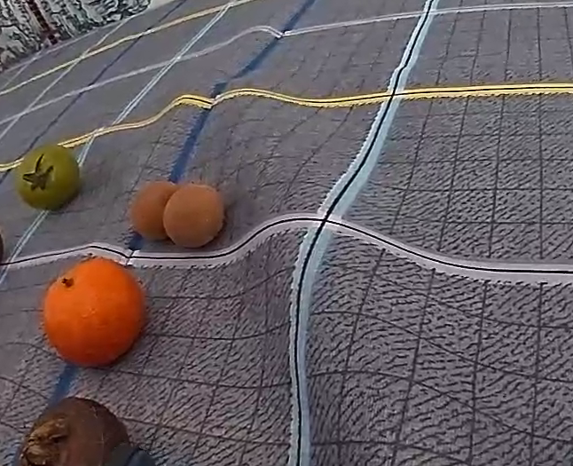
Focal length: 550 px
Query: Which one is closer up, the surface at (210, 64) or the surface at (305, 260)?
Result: the surface at (305, 260)
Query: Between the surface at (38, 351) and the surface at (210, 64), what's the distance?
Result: 24.0 centimetres
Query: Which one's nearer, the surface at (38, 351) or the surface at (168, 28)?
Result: the surface at (38, 351)
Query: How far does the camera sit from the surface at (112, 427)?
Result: 14.5 centimetres
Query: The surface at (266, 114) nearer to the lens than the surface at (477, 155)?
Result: no
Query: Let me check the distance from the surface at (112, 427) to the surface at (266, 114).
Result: 16.0 centimetres
